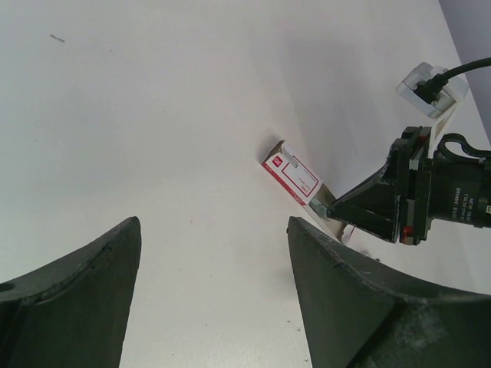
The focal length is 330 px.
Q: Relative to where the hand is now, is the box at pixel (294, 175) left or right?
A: right
